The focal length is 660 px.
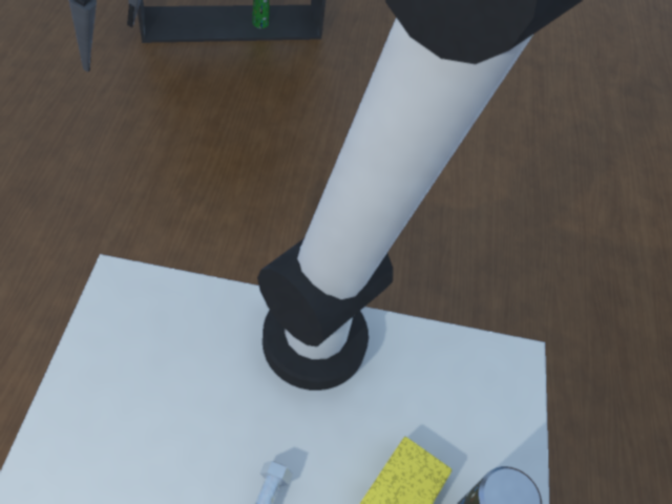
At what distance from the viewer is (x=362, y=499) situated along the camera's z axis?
2.439 ft

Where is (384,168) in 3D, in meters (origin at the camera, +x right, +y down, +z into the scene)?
(0.037, -0.063, 0.495)

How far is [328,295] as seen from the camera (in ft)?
2.266

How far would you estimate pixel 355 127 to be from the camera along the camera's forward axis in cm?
50.3

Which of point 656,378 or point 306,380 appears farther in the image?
point 656,378

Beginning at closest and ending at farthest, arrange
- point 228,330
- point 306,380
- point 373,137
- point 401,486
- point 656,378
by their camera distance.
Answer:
1. point 373,137
2. point 401,486
3. point 306,380
4. point 228,330
5. point 656,378

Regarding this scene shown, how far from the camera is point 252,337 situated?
34.44 inches

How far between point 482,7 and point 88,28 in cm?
53.7

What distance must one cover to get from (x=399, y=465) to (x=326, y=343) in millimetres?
165

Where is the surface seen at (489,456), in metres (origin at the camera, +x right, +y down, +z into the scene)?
(0.191, 0.253, 0.818)

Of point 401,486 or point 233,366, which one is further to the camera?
point 233,366

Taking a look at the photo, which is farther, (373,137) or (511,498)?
(511,498)

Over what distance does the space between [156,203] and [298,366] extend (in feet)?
3.428

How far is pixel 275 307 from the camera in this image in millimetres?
751

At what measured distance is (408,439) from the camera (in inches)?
31.01

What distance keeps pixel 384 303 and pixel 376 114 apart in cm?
119.7

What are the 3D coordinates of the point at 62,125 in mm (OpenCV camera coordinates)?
(-768, -355, 1854)

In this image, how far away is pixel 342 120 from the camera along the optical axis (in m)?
1.991

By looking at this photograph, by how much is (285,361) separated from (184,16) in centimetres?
168.6

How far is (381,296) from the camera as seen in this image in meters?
1.648

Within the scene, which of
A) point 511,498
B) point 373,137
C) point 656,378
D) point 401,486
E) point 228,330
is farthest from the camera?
point 656,378

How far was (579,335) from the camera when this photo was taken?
164.8cm

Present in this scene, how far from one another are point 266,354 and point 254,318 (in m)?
0.068
